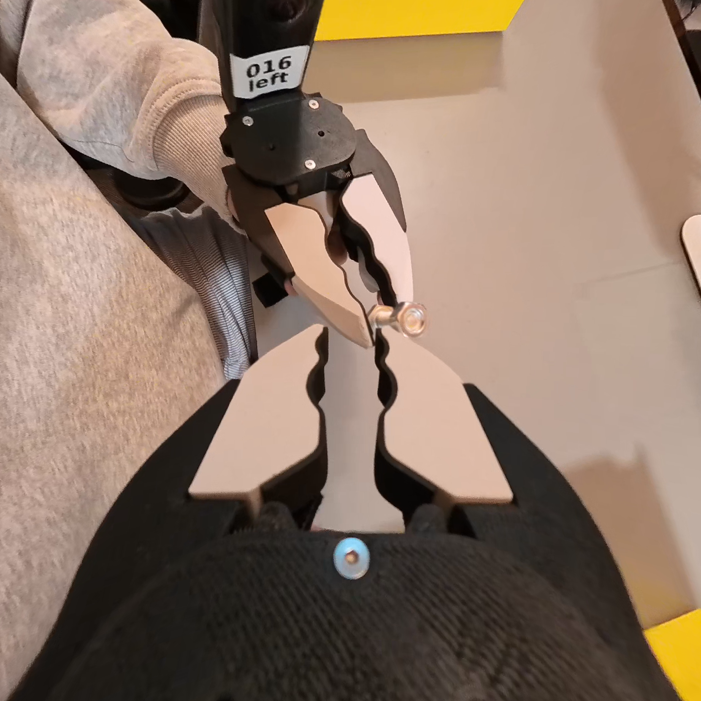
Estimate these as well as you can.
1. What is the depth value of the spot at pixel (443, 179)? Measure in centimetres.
32.8 cm
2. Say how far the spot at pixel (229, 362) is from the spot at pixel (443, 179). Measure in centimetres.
30.9 cm
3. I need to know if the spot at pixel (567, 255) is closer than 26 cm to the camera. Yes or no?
no
